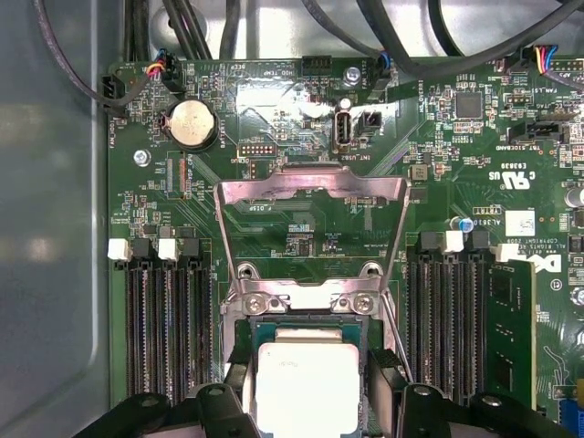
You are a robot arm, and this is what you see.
what depth is the point at (314,350) at
[centimeters]
=> 14.7 cm
How far is the point at (423,122) from me, looking through this camera, in centimeters?
=> 16.1 cm
please estimate depth for the green board located at (301,119)
[centimeters]
=> 16.2 cm
What's the camera depth reading for the point at (536,89), in centimeters?
=> 16.0 cm
Please report the distance between the lens and the point at (318,391). [centimeters]
=> 14.3 cm
Is the point at (159,324) in excess of 7.3 cm from the lens? Return a boolean.
=> true
Find the distance between the point at (574,297) and the camera. [centimeters]
=> 16.0 cm
